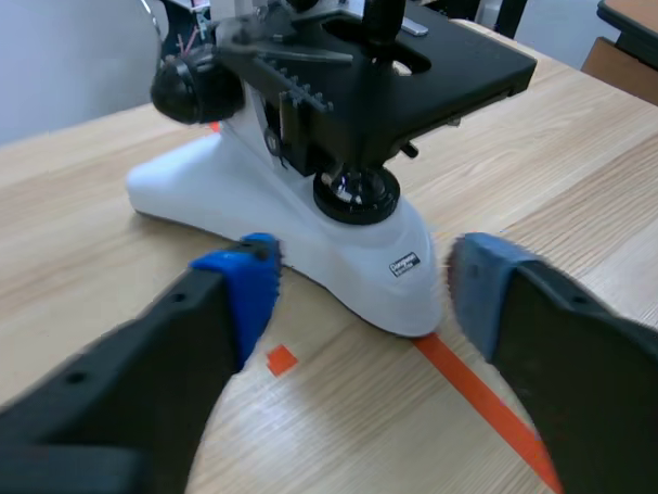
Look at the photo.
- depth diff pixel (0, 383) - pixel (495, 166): -19.5 cm.
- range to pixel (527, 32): 160.1 cm.
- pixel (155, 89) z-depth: 30.3 cm.
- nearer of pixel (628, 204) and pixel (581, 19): Pixel (628, 204).
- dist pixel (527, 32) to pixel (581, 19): 17.6 cm.
